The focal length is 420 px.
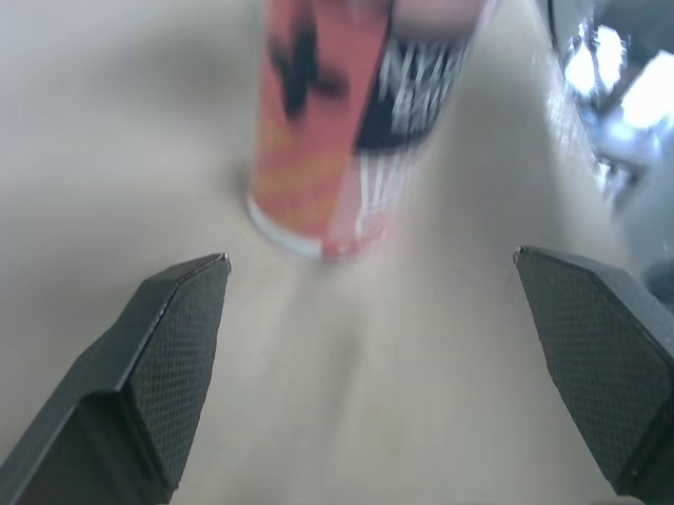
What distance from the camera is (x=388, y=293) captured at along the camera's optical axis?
184 millimetres

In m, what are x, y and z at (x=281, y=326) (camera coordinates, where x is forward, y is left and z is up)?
(0.162, 0.022, -0.029)

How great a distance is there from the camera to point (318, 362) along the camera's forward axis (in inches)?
6.12

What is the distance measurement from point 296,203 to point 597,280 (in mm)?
116

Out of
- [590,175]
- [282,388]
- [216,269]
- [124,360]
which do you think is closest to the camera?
[124,360]

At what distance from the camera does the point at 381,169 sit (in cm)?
15.1

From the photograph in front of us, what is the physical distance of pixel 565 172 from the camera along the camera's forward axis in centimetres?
30.2

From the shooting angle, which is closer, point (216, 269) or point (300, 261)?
point (216, 269)

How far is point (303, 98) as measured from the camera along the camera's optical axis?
0.130 meters

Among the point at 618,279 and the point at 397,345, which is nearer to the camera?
the point at 618,279

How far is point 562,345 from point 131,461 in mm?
79

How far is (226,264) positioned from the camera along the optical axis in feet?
0.333

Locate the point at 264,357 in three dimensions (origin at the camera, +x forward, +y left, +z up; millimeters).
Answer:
(152, 27, -38)

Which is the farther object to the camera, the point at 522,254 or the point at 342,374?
the point at 342,374

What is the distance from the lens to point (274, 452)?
0.129 m

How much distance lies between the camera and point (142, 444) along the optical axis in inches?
2.37

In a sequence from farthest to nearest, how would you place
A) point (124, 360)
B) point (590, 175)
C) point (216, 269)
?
point (590, 175) → point (216, 269) → point (124, 360)

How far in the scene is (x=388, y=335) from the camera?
0.555ft

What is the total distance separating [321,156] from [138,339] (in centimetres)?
9.8

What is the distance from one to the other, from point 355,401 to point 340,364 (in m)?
0.015

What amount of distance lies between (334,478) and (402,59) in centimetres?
12.8

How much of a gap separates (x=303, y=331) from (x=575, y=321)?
105 mm

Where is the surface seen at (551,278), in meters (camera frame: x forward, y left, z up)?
(0.086, -0.044, -0.005)
